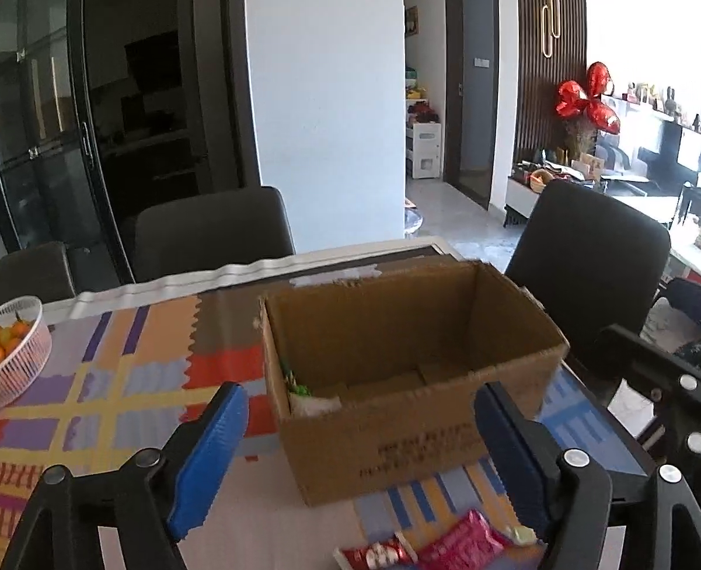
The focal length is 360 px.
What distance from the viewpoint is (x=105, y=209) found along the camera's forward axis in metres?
1.34

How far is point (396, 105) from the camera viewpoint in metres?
1.31

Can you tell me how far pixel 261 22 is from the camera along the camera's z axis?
1027mm

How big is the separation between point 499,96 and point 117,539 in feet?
9.82

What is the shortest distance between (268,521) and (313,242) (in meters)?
1.33

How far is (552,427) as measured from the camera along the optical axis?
0.34 meters

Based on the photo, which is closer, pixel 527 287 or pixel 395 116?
pixel 527 287

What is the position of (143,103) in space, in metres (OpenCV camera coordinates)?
(-2.025, -1.771, 2.752)

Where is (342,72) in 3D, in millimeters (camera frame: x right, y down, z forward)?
(-36, -812, 1198)

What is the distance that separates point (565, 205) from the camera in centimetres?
73.2

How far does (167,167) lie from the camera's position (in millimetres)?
2954

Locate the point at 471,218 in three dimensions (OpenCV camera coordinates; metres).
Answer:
(0.977, -0.546, 2.763)

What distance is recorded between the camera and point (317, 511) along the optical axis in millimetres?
289

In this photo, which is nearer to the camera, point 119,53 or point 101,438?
point 101,438

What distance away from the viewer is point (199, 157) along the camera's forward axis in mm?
1492

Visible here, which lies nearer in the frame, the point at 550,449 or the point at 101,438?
the point at 550,449

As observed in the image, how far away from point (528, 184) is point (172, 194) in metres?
3.08

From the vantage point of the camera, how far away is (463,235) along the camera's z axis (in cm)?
249.9

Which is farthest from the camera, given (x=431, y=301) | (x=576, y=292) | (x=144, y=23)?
(x=144, y=23)

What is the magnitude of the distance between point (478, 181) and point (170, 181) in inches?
118.48

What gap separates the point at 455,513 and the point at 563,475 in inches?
10.87

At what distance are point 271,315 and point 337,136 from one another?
3.850 feet

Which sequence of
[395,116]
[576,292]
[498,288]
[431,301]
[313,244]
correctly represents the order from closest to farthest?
[498,288], [431,301], [576,292], [395,116], [313,244]
